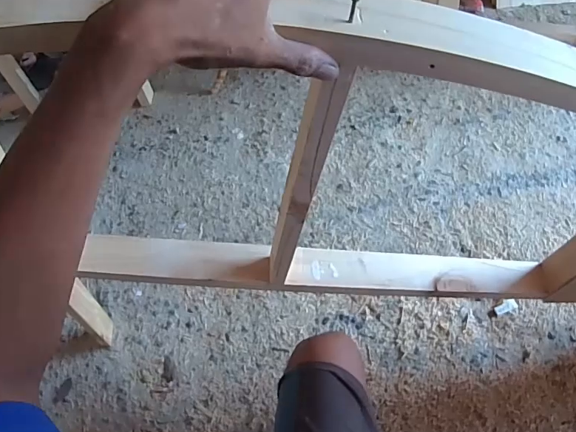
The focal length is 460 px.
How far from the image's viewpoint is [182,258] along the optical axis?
2.132 feet

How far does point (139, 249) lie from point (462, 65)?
526 millimetres

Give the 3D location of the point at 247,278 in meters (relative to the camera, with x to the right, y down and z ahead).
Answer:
(-0.059, 0.090, 0.657)

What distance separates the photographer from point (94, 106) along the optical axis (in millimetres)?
223

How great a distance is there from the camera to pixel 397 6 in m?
0.311

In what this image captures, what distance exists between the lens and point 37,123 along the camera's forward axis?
8.95 inches

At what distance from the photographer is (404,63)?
309 mm

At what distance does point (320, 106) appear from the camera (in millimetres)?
352

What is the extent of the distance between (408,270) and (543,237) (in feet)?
1.925

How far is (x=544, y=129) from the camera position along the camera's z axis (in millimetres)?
1230

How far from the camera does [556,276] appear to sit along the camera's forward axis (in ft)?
2.280

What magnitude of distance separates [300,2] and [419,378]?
83.1 cm

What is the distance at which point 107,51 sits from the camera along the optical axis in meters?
0.220

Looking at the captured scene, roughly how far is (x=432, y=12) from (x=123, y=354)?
3.379ft

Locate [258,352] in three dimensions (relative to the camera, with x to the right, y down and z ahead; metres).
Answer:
(-0.070, 0.310, 1.003)

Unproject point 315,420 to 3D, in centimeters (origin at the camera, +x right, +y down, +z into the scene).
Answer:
(3.6, 28.9, 59.7)
